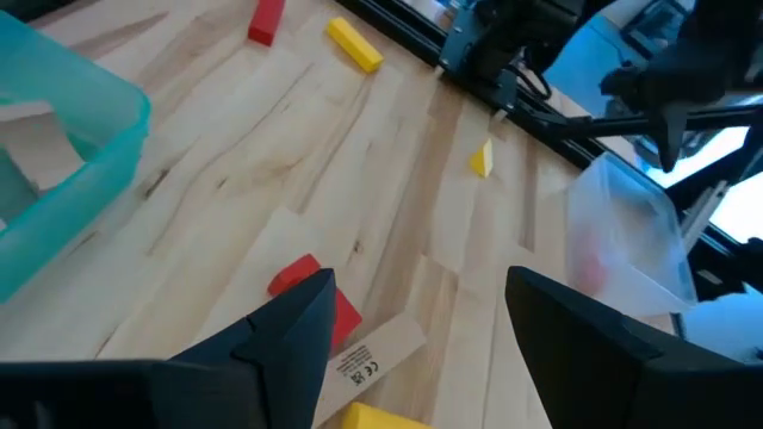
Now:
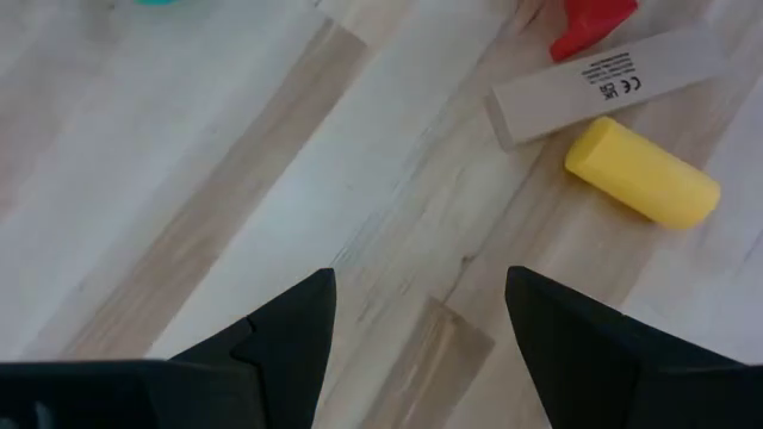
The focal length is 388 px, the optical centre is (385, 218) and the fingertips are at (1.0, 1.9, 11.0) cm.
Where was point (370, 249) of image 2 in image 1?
out of view
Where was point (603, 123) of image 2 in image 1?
[356, 407]
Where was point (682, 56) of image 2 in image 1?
[399, 339]
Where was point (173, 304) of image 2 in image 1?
out of view
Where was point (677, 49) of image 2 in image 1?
[395, 334]
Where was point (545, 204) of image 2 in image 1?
out of view
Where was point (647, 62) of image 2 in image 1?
[379, 348]
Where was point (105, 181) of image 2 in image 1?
out of view
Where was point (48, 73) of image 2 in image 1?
out of view
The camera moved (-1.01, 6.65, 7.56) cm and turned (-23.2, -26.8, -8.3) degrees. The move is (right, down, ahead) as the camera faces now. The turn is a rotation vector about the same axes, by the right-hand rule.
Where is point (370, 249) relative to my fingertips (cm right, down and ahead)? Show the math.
Same point in image 1: out of view, so can't triangulate
Depth by eye ≈ 18.6 cm
Right of the camera = (x - centre x) × depth / focal length = (370 - 385) × 18.6 / 388 = -0.7 cm
Down from the camera = (y - centre y) × depth / focal length = (249 - 218) × 18.6 / 388 = 1.5 cm
Offset = (right, down, depth) - fingertips = (-0.7, 1.5, 18.6) - (1.0, 1.9, 11.0) = (-1.7, -0.4, 7.6) cm
Between the fingers? no
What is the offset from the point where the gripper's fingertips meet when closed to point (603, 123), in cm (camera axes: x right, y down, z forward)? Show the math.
Same point in image 1: (356, 407)
Lens distortion: small
With the camera's turn undone = (356, 407) rotated by (23.2, 26.8, 8.3) degrees = (525, 248)
Disparity in y = 248 - 123 = 125 px
Pixels from centre = 248 - 218 = 30 px
Depth = (focal length × move down - pixels from centre × move ahead) / disparity = (388 × 6.65 - 30 × 7.56) / 125 = (2580.2 - 226.8) / 125 = 2353.4 / 125 = 18.8 cm
Right of the camera ≈ 10.7 cm
Down from the camera ≈ -4.7 cm
Offset = (right, down, depth) - fingertips = (10.7, -4.7, 18.8) - (1.0, 1.9, 11.0) = (9.7, -6.6, 7.8) cm
Between the fingers? no
